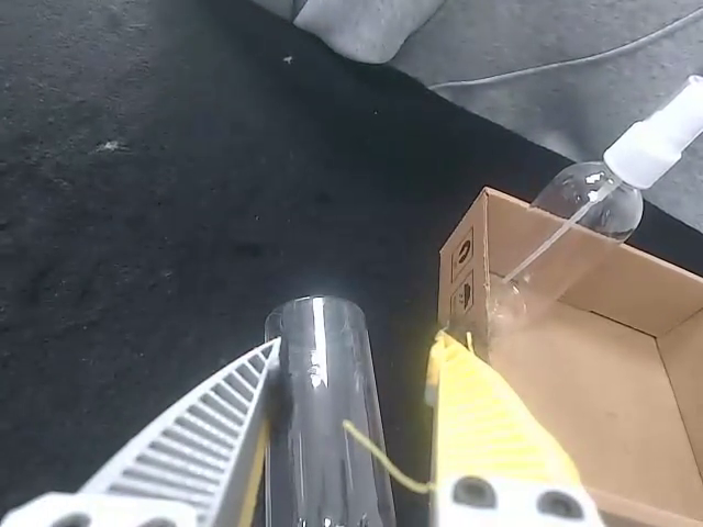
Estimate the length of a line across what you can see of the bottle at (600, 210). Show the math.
Real size: about 4.1 cm
Edge pixels: (564, 170), (625, 238)
Apparent size = sqrt((625 - 564)^2 + (238 - 170)^2) = 91 px
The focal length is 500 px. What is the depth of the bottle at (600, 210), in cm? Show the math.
Depth = focal length * real size / apparent size = 500 * 4.1 / 91 = 22.5 cm
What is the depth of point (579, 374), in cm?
28.0
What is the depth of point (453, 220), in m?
0.333
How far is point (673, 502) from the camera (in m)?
0.247
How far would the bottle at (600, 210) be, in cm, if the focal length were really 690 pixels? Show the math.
Depth = focal length * real size / apparent size = 690 * 4.1 / 91 = 31.1 cm
